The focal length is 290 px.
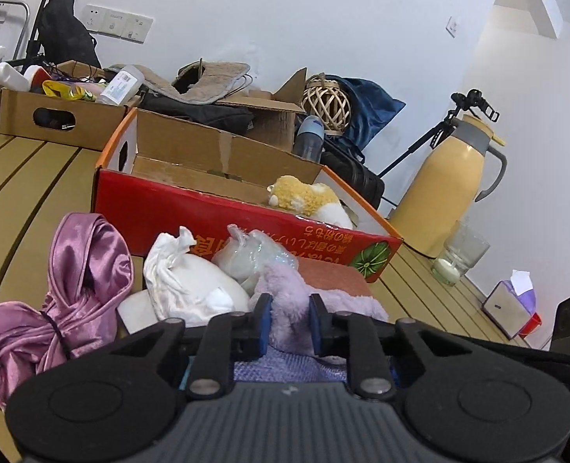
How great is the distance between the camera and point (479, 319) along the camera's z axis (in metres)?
0.413

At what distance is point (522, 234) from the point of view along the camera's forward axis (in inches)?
55.25

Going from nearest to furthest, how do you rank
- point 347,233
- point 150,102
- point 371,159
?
point 347,233, point 150,102, point 371,159

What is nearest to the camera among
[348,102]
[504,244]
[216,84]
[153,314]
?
[153,314]

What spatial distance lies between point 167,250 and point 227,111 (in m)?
0.395

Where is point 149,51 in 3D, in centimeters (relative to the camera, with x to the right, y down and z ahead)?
(-43.7, -57.2, 73.2)

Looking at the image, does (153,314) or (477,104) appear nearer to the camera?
(153,314)

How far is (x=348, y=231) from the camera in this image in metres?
0.284

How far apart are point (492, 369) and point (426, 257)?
55.8 centimetres

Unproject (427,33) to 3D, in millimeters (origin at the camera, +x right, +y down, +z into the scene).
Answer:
(642, -900, 983)

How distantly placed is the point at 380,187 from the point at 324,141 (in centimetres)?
26.6

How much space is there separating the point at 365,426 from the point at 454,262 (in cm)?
52.8

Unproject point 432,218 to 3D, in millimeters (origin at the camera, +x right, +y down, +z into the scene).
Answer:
(293, -25, 529)

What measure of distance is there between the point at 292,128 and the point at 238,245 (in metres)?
0.529

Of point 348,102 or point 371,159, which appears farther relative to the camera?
point 371,159

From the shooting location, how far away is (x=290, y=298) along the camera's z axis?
0.145 meters

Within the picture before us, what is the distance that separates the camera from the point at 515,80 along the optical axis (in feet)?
4.281

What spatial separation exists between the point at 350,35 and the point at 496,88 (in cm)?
111.5

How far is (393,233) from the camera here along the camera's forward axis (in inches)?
13.46

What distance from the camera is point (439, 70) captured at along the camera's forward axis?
1113mm

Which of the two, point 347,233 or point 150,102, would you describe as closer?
point 347,233

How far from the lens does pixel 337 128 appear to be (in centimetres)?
93.2

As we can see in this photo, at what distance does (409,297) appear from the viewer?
370 millimetres
